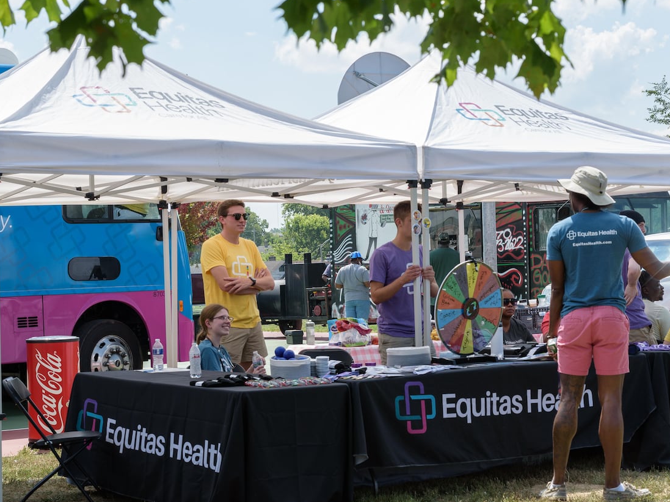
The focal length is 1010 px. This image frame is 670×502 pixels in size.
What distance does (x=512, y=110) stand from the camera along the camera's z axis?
7.90 meters

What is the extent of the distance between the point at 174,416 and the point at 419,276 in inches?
77.7

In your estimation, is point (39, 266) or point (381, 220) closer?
point (39, 266)

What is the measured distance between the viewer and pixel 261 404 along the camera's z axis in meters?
5.30

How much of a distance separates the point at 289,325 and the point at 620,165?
14766mm

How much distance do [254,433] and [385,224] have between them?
1422cm

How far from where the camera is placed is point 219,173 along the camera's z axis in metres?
6.11

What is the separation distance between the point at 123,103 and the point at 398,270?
2156 mm

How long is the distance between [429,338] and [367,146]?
1.52 m

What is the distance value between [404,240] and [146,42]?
4.48m

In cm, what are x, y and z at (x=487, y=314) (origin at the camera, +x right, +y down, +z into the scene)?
(103, 43, 677)

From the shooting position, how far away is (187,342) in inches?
424

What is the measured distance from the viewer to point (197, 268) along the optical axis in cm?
3044

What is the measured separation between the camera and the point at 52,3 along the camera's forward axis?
3.73 metres

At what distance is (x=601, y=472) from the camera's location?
6.52 m

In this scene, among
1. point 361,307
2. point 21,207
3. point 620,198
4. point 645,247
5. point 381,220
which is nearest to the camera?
point 645,247

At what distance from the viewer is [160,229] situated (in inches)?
411

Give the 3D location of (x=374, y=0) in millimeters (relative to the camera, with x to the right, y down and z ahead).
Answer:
(104, -654, 2647)

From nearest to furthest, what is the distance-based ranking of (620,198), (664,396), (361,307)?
(664,396) < (361,307) < (620,198)

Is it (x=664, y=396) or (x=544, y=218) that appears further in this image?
(x=544, y=218)

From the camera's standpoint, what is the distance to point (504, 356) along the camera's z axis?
267 inches

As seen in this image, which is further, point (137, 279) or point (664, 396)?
point (137, 279)

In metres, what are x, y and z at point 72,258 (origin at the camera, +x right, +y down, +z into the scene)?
(-2.67, 0.08, 10.35)
